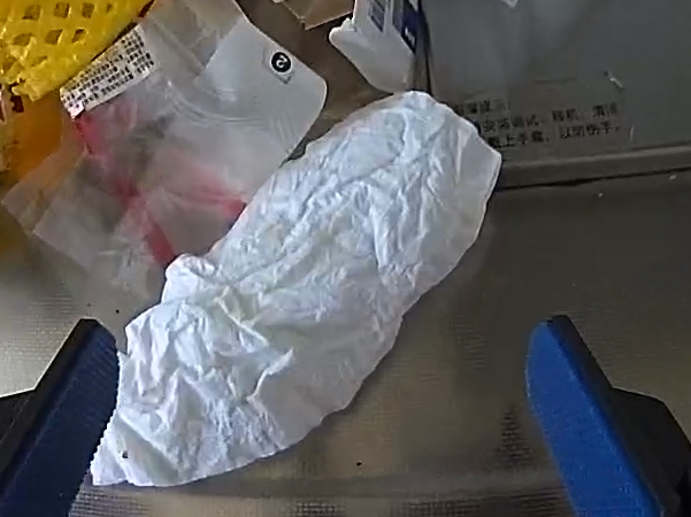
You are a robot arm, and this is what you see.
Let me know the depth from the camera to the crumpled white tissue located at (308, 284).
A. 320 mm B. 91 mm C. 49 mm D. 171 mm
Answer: D. 171 mm
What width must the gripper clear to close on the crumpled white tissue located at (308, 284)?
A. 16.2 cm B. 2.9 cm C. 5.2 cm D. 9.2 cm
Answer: C. 5.2 cm
